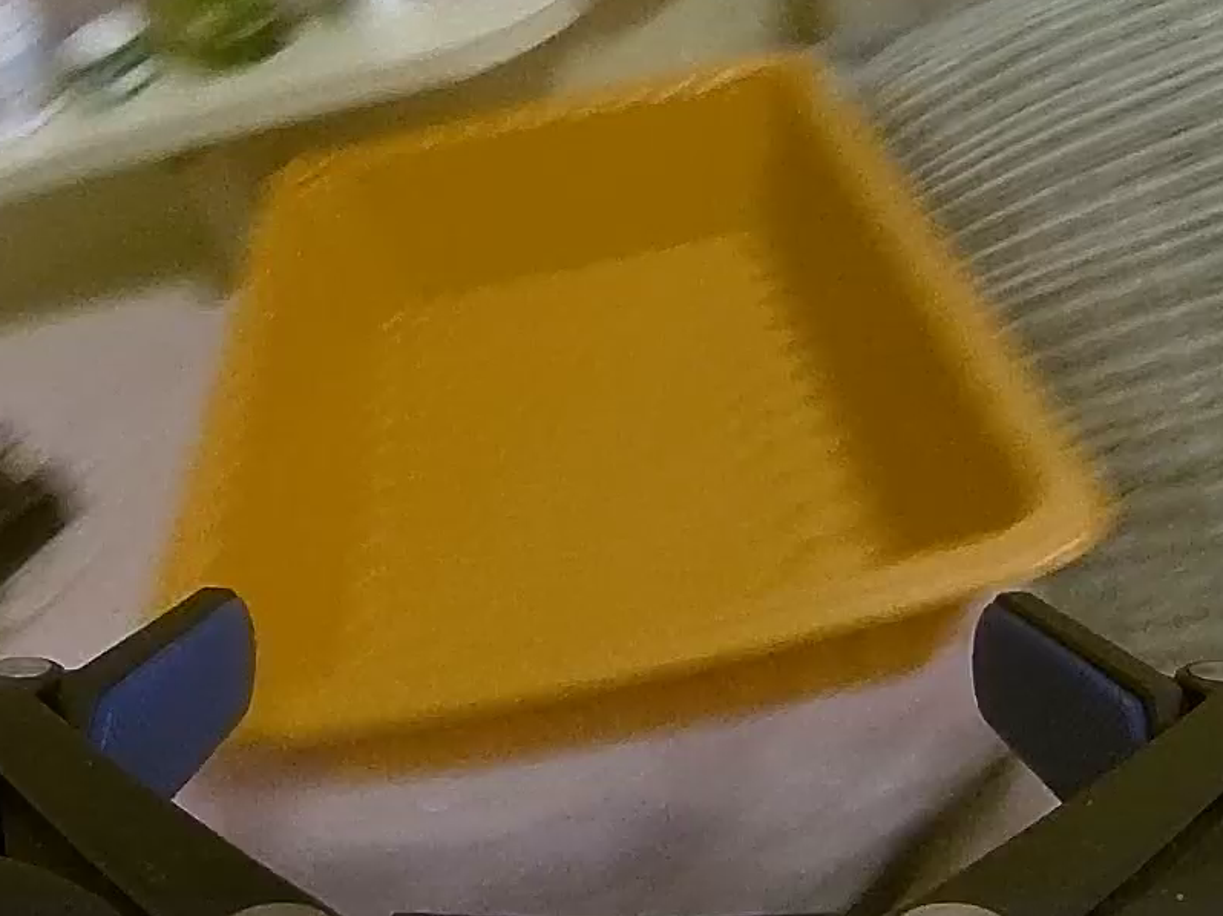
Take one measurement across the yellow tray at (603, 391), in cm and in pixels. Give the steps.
Real span ≈ 21.6 cm
Opposite edges: (182, 510), (997, 322)
Span in the image = √((997 - 182)² + (510 - 322)²) = 836 px
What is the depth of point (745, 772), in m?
0.274
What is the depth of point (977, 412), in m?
0.268
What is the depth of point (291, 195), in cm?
41.7
